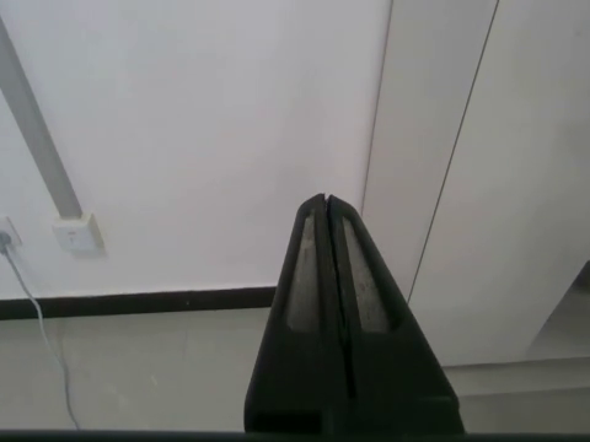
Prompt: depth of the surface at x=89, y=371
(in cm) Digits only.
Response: 76.8

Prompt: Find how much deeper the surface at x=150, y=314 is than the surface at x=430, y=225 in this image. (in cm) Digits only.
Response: 40.6

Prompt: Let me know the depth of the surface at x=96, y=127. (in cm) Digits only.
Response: 60.0

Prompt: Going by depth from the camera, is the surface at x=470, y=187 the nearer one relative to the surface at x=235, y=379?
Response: yes

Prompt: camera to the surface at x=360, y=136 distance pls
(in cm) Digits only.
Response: 64.6

